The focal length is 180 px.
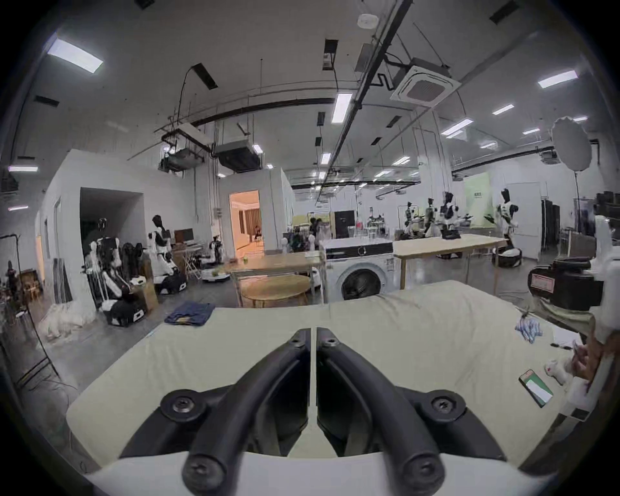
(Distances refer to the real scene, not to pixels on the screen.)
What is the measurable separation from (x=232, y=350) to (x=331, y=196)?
8.06 metres

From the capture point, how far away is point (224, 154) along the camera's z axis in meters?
4.55

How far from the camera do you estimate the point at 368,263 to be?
1.44 metres

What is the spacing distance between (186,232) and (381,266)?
5.43m

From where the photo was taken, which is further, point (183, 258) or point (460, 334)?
point (183, 258)

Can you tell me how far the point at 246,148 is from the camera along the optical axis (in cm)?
452.8

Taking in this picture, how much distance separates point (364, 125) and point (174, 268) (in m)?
8.51

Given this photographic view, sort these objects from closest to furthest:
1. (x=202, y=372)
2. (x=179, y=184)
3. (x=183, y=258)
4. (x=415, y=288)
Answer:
(x=202, y=372) < (x=415, y=288) < (x=183, y=258) < (x=179, y=184)

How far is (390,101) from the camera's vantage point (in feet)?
15.49

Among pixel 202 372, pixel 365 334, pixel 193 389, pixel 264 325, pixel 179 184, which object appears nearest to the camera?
pixel 193 389

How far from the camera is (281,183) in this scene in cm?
623.7

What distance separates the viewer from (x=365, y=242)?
1474mm

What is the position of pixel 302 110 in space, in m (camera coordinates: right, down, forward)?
(-0.298, -4.937, 5.390)

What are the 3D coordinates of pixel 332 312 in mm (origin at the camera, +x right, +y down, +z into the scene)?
(119, 348, 954)

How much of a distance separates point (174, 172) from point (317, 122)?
5.71m

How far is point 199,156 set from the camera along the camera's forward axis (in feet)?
15.38

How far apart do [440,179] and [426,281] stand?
492.5 cm

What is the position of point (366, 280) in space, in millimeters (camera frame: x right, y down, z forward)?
(484, 275, 1523)

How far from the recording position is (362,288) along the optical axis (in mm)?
1557

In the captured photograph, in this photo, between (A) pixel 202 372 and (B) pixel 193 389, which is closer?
(B) pixel 193 389

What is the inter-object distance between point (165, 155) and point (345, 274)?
20.183ft

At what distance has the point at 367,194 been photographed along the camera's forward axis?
793.6 centimetres

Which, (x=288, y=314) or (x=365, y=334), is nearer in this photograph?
(x=365, y=334)
